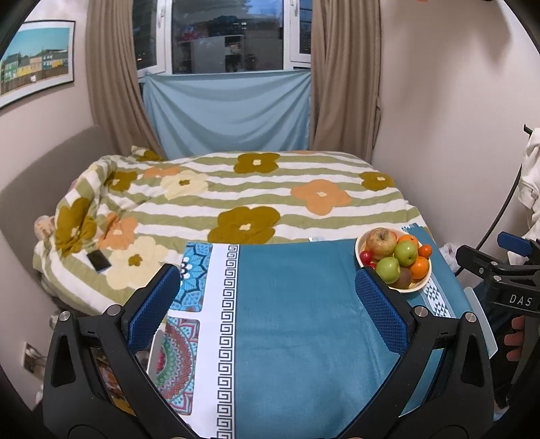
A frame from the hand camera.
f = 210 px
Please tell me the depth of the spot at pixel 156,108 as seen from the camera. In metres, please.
1.319 metres
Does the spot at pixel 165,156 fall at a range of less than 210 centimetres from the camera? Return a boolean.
True
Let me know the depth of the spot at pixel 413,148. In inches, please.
39.0 inches
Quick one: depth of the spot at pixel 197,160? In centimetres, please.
124.7 centimetres
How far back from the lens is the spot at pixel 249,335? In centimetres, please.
29.9 centimetres
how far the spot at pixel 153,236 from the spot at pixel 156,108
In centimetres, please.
113.1 centimetres
